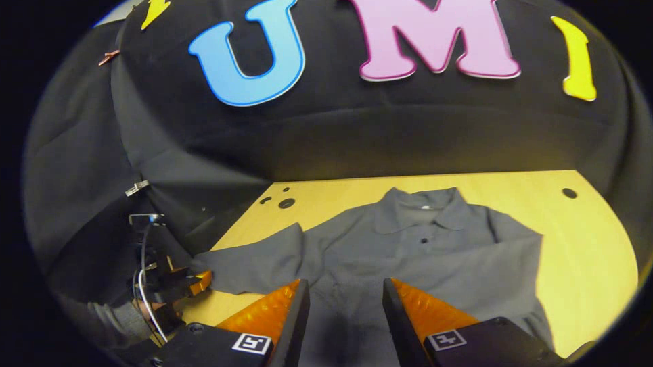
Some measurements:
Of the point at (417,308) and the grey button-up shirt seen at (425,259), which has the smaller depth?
point at (417,308)
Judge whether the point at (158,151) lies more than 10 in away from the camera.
Yes
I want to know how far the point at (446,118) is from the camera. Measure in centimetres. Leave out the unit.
43.3
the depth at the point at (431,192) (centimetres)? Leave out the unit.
51.5
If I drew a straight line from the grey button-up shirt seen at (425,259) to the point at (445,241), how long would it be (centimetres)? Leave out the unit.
6.5
